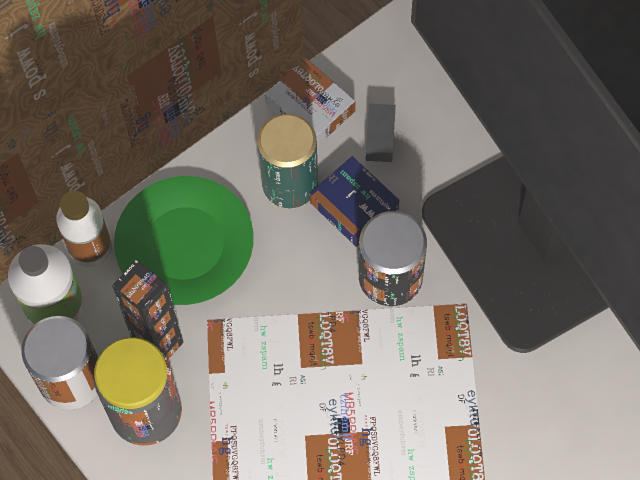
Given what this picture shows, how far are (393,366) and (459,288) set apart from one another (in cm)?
12.1

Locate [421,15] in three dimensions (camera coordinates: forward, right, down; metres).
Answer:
(1.793, 0.112, -0.248)

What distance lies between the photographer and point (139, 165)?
2.721 meters

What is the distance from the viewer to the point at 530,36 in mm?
1529

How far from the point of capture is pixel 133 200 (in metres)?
1.894

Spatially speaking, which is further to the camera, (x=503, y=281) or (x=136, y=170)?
(x=136, y=170)

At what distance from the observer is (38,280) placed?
174.6cm

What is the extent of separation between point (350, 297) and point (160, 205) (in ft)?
0.814

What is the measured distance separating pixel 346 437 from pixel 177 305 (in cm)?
24.8

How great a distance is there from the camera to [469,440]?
179.3 centimetres

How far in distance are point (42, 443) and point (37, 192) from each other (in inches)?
16.44

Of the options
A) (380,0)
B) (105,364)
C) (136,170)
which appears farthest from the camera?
(380,0)

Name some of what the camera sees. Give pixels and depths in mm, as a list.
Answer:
- box (311,99): 1925 mm
- monitor (556,165): 1637 mm

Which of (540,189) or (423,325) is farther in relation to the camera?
(423,325)

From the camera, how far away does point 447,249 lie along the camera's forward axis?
73.64 inches

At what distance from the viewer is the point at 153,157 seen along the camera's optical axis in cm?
273.4

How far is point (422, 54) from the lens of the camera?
1.980 m

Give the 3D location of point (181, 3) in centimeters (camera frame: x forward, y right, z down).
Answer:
(239.9, -20.4, -34.9)
